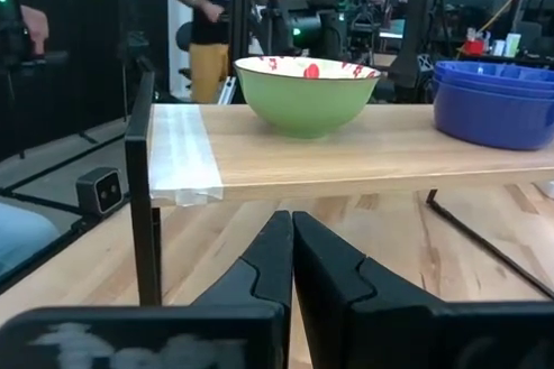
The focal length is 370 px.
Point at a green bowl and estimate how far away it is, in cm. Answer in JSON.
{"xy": [307, 93], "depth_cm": 25.4}
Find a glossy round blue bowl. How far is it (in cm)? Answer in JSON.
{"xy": [542, 93], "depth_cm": 27.8}
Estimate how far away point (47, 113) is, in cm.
253.1
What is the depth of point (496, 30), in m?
3.252
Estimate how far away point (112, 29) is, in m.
2.892
